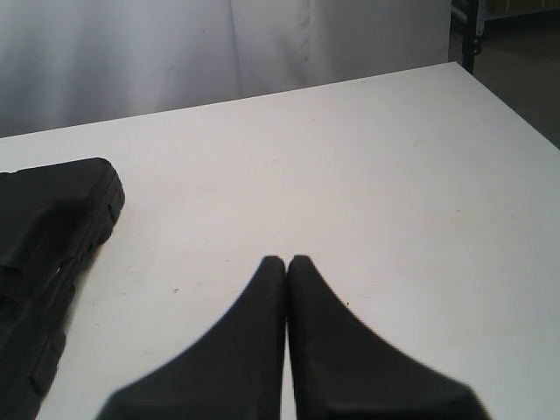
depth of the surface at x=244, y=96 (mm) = 825
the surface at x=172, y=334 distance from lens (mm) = 332
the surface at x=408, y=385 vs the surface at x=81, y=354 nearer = surface at x=408, y=385
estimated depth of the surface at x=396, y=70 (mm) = 821
